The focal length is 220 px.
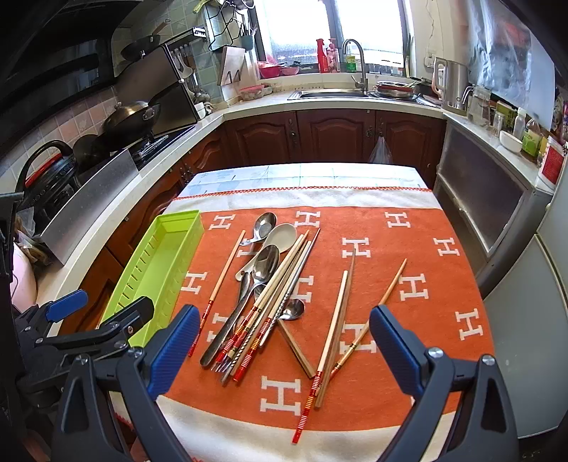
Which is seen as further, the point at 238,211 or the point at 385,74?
the point at 385,74

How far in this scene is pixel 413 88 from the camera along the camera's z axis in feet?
2.587

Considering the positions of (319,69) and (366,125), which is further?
(319,69)

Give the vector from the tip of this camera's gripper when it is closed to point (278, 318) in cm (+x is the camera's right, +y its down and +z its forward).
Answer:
(-0.9, 5.6, 13.4)

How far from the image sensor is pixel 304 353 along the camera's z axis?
23.8 centimetres

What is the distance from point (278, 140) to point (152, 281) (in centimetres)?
86.3

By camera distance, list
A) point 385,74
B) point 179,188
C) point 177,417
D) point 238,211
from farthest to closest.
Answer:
point 385,74 > point 179,188 > point 238,211 > point 177,417

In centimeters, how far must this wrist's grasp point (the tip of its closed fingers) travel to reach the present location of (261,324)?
14.7

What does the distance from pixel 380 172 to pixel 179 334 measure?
1.843 feet

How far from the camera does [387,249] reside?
1.074ft

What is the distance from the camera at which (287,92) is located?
1.129 meters

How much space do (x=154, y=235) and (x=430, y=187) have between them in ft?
4.149

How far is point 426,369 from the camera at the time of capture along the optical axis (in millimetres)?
61

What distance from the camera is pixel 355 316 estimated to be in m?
0.261

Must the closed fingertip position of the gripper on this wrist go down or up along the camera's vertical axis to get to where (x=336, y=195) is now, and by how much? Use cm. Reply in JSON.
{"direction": "up", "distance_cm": 13.9}

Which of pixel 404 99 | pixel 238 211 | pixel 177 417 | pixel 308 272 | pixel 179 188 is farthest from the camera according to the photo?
pixel 404 99

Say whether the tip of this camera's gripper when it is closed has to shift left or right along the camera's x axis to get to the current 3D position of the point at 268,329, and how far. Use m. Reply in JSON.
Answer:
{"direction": "left", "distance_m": 0.021}

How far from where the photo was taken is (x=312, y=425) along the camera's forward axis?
0.173 meters

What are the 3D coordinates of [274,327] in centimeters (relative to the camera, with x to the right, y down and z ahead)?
(-1.3, 10.6, 26.5)

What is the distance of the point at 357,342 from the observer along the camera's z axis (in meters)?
0.234

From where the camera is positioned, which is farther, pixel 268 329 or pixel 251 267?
pixel 251 267

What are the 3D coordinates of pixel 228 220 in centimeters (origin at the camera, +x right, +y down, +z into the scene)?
(-11.6, -5.0, 43.5)

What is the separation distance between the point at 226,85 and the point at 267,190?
945 millimetres

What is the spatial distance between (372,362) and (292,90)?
1513mm

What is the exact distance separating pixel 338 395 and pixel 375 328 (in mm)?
151

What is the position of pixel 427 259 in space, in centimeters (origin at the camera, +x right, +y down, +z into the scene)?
(23.3, 2.3, 30.0)

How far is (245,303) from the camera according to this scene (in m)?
0.289
